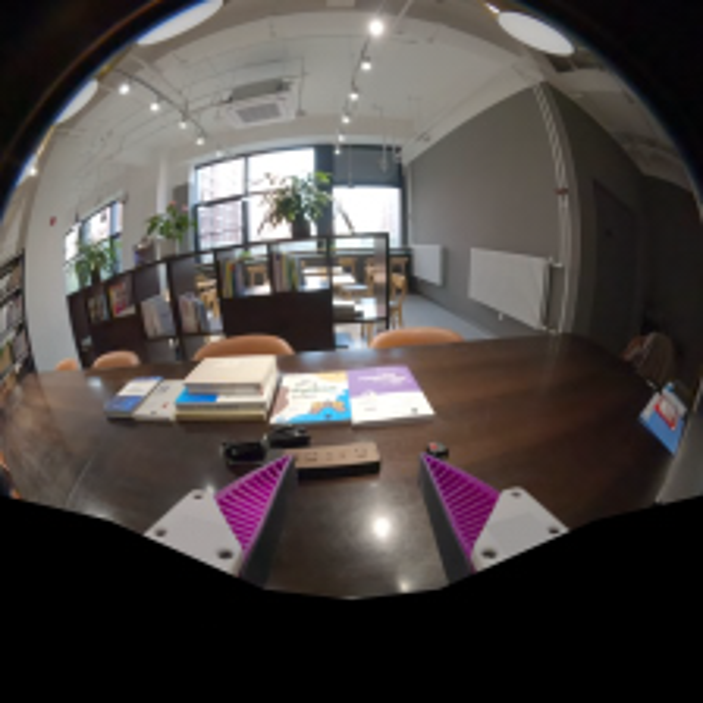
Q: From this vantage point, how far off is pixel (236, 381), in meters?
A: 0.65 m
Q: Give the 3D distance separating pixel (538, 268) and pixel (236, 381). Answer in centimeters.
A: 276 cm
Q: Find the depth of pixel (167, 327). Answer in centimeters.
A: 187 cm
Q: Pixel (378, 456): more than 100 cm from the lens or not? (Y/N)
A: N
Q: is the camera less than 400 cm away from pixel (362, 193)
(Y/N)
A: N
